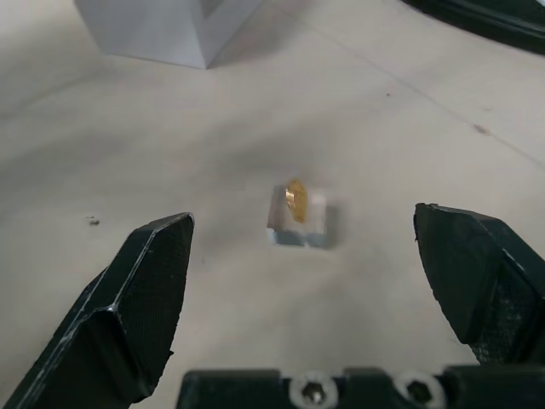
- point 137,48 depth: 11in
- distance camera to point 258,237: 7in
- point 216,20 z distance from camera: 10in
